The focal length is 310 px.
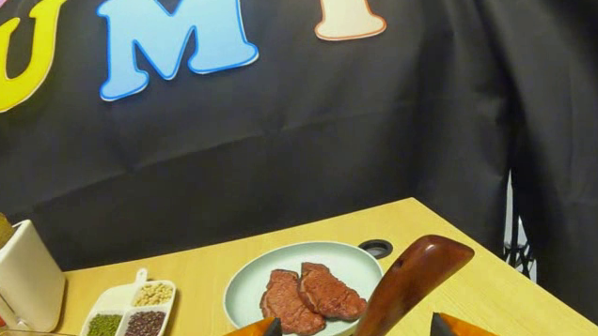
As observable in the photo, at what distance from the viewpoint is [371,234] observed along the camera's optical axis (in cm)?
46.8

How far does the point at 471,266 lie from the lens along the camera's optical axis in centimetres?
32.9

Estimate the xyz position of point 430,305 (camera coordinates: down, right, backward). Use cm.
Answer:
(17.5, 14.3, -28.2)

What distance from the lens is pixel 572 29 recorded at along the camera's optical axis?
0.396m

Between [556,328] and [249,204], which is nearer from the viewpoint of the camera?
[556,328]

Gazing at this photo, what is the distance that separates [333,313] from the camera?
0.278 metres

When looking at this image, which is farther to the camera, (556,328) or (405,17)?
(405,17)

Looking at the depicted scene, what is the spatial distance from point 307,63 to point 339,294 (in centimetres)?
51.6

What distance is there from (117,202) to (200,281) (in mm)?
319

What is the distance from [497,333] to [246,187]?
1.758 feet

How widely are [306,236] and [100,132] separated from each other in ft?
1.649

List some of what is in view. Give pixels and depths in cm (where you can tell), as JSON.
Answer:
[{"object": "toaster", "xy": [23, 275]}, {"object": "plate", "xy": [253, 282], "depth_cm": 37.1}]

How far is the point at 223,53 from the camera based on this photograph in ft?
1.905

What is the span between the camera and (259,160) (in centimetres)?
62.4

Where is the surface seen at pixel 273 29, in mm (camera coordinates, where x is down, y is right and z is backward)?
(-339, -68, -590)

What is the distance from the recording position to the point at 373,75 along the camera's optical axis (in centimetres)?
62.9

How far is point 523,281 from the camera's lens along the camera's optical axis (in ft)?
0.888
